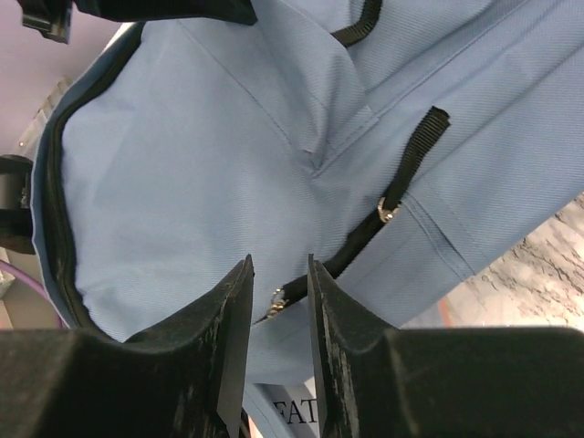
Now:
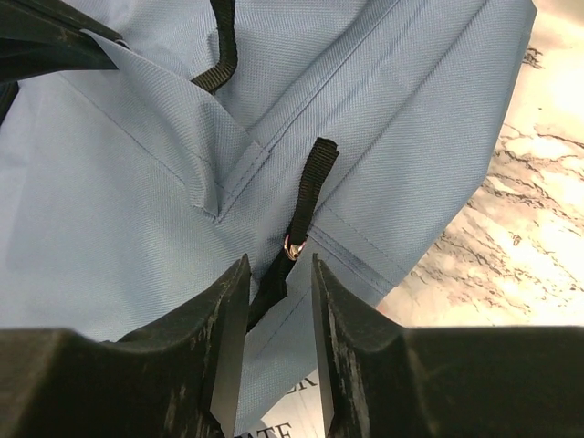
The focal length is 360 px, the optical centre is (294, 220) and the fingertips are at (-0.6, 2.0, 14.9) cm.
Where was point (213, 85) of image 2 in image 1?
[348, 40]
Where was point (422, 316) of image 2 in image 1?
[487, 322]
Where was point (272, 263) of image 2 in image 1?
[362, 221]
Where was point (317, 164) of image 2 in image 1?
[425, 133]
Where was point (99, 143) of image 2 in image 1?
[211, 93]
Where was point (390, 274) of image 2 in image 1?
[472, 259]
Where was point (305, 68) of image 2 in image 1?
[429, 47]
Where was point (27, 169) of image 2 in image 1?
[136, 112]
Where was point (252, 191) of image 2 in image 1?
[355, 151]
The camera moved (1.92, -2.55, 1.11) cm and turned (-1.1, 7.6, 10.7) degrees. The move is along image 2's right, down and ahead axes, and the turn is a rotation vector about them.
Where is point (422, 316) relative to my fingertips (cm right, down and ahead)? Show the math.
In image 1: (487, 322)
Lens distortion: small
Without the rotation = (487, 322) rotated by (1.1, -7.6, -10.7) degrees = (442, 278)
Disparity in y = 278 - 316 = -38 px
Pixels from centre = 278 - 220 = 58 px
Depth = (focal length · move down - pixels from centre · move ahead) / disparity = (360 · (-2.55) - 58 · 1.11) / (-38) = (-918 - 64.38) / (-38) = -982.38 / (-38) = 25.9 cm
Right of the camera = (x - centre x) · depth / focal length = (422 - 294) · 25.9 / 360 = 9.2 cm
Down from the camera = (y - centre y) · depth / focal length = (316 - 220) · 25.9 / 360 = 6.9 cm
From the fingertips = (right, down, depth) - fingertips = (9.2, 6.9, 25.9) - (-0.6, 2.0, 14.9) = (9.8, 4.9, 11.0) cm
Between the fingers? no
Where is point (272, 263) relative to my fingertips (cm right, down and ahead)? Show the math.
In image 1: (362, 221)
Lens distortion: small
Without the rotation = (362, 221) rotated by (1.1, -7.6, -10.7) degrees = (312, 206)
Disparity in y = 206 - 263 = -57 px
Pixels from centre = 206 - 220 = -14 px
Depth = (focal length · move down - pixels from centre · move ahead) / disparity = (360 · (-2.55) - (-14) · 1.11) / (-57) = (-918 - (-15.54)) / (-57) = -902.46 / (-57) = 15.8 cm
Right of the camera = (x - centre x) · depth / focal length = (272 - 294) · 15.8 / 360 = -1.0 cm
Down from the camera = (y - centre y) · depth / focal length = (263 - 220) · 15.8 / 360 = 1.9 cm
From the fingertips = (right, down, depth) - fingertips = (-1.0, 1.9, 15.8) - (-0.6, 2.0, 14.9) = (-0.4, -0.1, 0.9) cm
Between the fingers? maybe
